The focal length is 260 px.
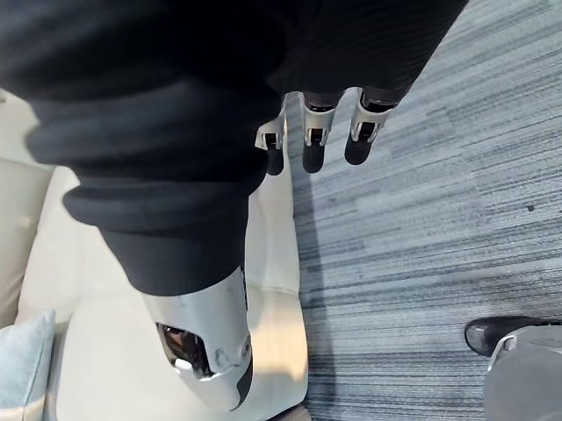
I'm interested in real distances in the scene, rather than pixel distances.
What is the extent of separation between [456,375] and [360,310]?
205 mm

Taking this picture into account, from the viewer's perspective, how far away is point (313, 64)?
0.058 m

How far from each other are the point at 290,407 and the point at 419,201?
21.08 inches

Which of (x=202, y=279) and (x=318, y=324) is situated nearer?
(x=202, y=279)

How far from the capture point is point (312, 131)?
167mm

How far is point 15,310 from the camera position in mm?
697

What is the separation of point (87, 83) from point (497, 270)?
0.672 m

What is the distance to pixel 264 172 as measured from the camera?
0.230 ft

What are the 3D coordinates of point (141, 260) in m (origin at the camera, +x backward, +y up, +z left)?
(-0.064, -0.010, 0.032)

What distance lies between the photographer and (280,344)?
19.80 inches

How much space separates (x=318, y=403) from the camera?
0.605 metres

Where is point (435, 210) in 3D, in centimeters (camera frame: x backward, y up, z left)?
(-59.8, 2.3, -36.4)

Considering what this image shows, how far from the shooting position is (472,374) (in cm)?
48.9

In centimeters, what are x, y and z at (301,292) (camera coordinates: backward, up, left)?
(-70.0, -18.9, -7.2)

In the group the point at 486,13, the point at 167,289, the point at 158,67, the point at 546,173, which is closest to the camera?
the point at 158,67

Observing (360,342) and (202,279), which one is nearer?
(202,279)

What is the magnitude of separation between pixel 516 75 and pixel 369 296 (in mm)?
614

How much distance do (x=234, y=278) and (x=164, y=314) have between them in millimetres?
21

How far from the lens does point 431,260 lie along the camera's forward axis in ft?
1.886

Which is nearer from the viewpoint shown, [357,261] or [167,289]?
[167,289]

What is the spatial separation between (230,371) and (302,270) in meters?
0.641

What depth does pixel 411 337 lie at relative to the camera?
55.5cm

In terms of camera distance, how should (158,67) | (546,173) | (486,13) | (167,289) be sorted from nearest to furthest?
(158,67) < (167,289) < (546,173) < (486,13)
